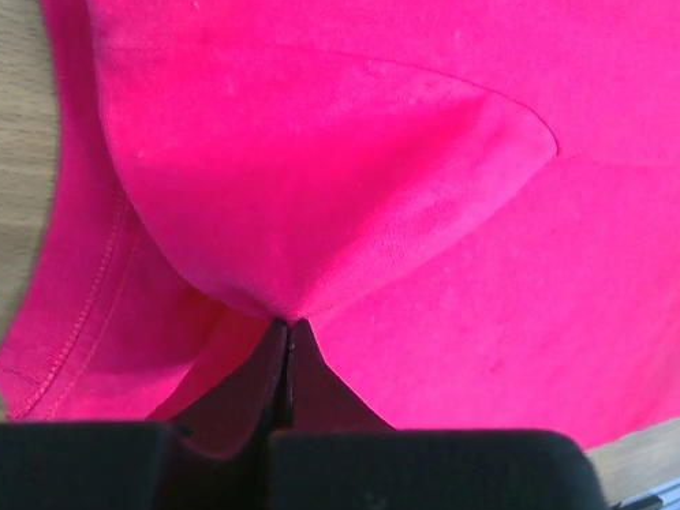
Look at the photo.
what depth is point (175, 74) at
No need to be exact. about 16 cm
depth of point (41, 83)
No need to be exact. about 15 cm
Distance of point (41, 27) from the lens? No need to be exact. about 14 cm
Compute the depth of point (12, 386) in camera coordinates. No need to be exact. about 17 cm
What's the camera depth reading for point (374, 218)? No need to be exact. about 21 cm
Quick one: depth of point (455, 57)? No need to be exact. about 22 cm
